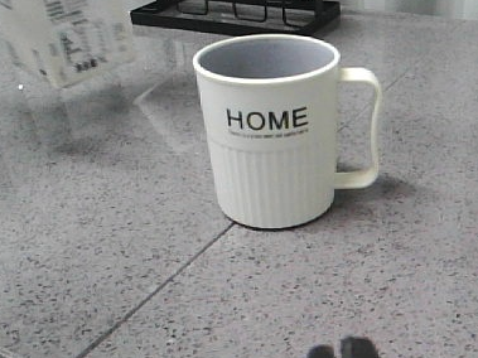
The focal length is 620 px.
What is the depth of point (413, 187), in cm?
42.0
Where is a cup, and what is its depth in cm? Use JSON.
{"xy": [274, 132], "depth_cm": 33.9}
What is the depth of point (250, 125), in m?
0.337
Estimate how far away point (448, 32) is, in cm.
70.6
